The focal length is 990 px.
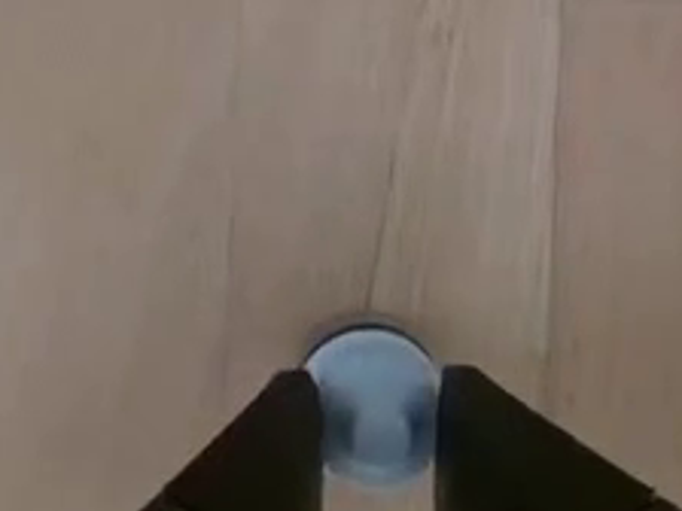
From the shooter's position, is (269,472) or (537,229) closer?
(269,472)

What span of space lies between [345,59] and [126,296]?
0.047 meters

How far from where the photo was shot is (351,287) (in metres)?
0.142

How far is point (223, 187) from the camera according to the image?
14.2 centimetres

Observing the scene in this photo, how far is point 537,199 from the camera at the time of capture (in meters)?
0.143

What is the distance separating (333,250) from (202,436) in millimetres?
33

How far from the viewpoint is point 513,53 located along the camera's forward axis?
0.144 metres

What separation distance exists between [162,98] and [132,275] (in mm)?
26

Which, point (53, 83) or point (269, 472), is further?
point (53, 83)

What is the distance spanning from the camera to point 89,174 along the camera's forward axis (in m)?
0.141

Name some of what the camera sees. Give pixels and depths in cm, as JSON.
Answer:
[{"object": "pale round cap", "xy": [372, 406], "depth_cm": 10.7}]

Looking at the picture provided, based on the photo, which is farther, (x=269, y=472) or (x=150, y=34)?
(x=150, y=34)

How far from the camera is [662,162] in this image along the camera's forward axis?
14.4 cm

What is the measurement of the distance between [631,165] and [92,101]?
0.079 m

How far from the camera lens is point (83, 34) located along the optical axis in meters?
0.142

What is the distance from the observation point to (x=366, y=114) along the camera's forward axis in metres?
0.143

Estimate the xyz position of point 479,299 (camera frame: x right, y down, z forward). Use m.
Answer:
(0.020, 0.006, 0.143)

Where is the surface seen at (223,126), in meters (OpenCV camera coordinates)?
(-0.017, -0.019, 0.142)
